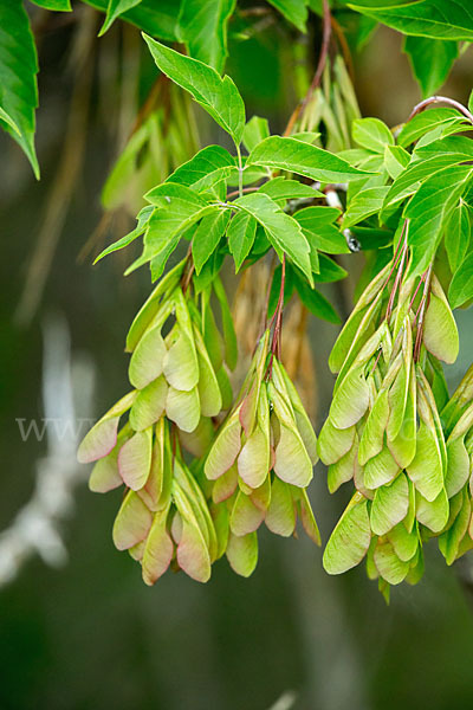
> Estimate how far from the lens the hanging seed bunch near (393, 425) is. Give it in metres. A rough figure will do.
0.38 m or so.
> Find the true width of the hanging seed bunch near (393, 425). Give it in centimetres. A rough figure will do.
Close to 5 cm.
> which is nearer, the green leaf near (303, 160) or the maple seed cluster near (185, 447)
Closer: the green leaf
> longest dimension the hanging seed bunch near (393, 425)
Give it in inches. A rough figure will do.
I'd put the hanging seed bunch near (393, 425) at 6 in.
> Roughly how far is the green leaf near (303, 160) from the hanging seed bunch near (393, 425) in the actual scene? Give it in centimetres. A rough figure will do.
About 11 cm, straight-line.
